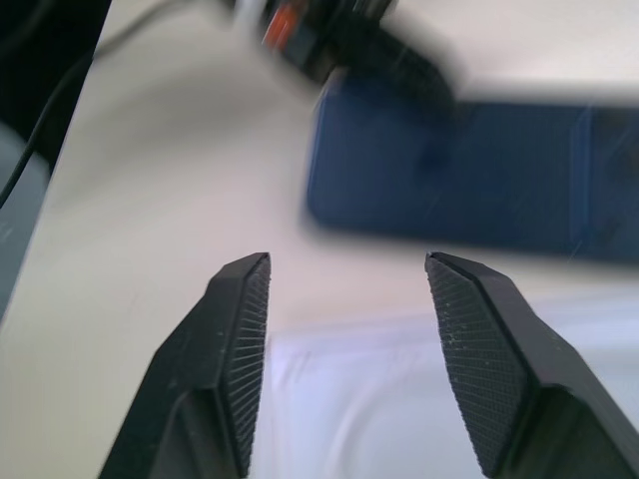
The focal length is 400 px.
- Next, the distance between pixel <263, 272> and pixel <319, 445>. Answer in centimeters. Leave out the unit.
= 7.8
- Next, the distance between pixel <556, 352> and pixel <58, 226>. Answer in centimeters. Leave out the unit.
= 24.0
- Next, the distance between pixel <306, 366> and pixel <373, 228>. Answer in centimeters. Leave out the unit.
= 6.9
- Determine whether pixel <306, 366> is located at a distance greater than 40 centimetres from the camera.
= Nope
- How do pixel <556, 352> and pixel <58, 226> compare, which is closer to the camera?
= pixel <556, 352>
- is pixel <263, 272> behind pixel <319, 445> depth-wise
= Nope
